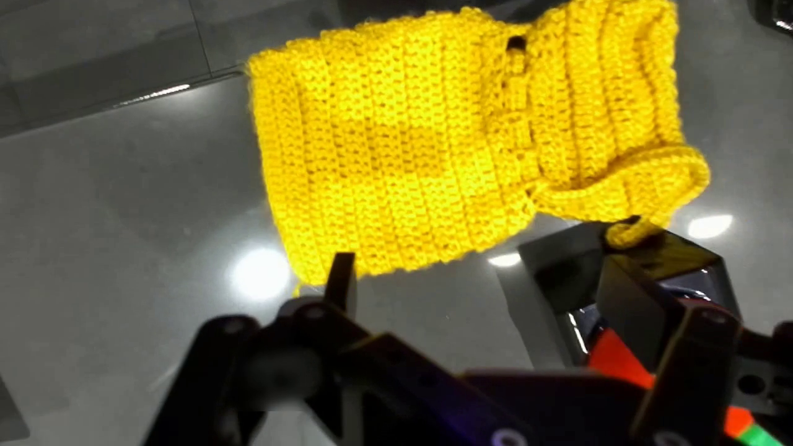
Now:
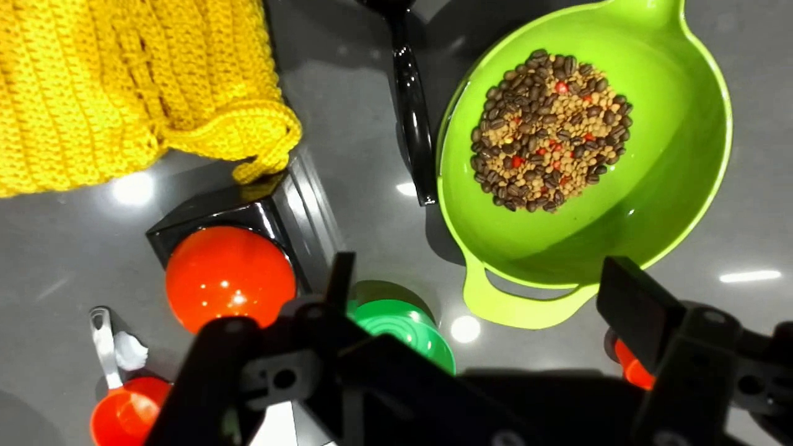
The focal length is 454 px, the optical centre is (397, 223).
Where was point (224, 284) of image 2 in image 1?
hidden
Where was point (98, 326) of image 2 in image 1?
hidden
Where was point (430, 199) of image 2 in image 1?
out of view
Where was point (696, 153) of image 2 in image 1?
out of view
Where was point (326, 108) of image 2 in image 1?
[708, 156]
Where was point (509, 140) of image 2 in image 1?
out of view
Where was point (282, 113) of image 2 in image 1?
[690, 162]
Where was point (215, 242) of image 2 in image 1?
hidden
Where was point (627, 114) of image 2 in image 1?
out of view
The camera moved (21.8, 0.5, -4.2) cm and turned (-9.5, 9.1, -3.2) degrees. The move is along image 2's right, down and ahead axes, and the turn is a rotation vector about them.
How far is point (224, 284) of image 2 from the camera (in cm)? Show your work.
Match in image 1: hidden, so can't triangulate
Depth by eye ≈ 29.6 cm
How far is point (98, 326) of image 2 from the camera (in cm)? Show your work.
Match in image 1: hidden, so can't triangulate
Depth by eye ≈ 42.2 cm
